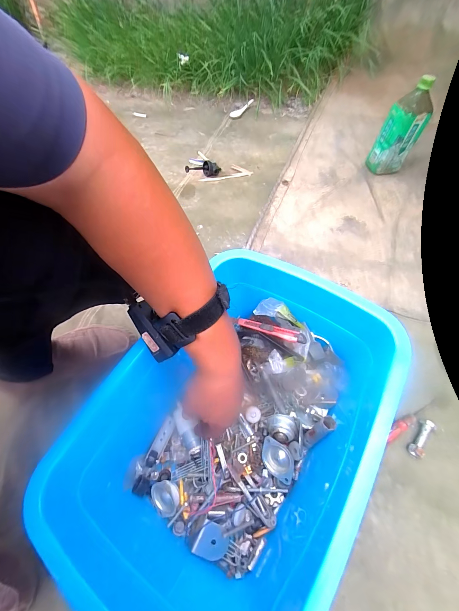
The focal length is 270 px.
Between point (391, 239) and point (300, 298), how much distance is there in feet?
1.339

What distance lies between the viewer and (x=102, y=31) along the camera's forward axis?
120.4 centimetres

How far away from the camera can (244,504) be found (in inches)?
15.47

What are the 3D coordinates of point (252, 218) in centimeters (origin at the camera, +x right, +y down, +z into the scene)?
(6.1, -22.7, 70.6)

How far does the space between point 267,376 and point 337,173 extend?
25.15 inches

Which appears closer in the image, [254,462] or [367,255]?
[254,462]

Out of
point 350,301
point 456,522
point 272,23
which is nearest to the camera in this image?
point 350,301

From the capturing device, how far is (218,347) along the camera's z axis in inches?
10.49

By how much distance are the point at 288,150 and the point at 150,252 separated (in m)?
0.801

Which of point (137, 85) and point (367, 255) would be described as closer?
point (367, 255)

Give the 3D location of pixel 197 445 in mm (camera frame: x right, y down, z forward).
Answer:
(-49, 217, 418)

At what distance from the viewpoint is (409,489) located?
16.27 inches

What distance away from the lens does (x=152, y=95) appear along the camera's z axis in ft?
3.474

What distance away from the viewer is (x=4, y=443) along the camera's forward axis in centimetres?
48.3

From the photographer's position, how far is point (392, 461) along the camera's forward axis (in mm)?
435

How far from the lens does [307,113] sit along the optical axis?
943 mm

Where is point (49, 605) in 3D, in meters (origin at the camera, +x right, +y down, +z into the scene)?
(-0.247, 0.414, 0.373)

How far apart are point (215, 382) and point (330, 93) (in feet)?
3.833

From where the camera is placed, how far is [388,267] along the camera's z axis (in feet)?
2.016

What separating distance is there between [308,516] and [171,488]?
7.81 inches

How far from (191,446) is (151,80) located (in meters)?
1.294

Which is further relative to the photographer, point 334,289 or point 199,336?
point 334,289

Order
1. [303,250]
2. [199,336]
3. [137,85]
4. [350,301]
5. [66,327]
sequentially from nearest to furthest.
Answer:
[199,336]
[350,301]
[66,327]
[303,250]
[137,85]
